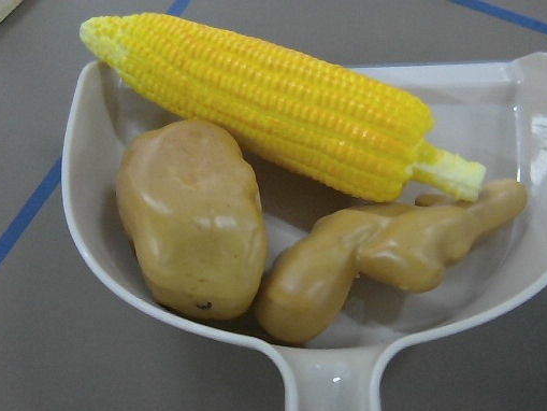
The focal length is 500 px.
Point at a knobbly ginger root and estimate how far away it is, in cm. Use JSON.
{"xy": [401, 244], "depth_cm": 20.9}
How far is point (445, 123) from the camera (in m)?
0.27
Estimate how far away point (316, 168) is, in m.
0.22
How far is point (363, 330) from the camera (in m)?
0.22
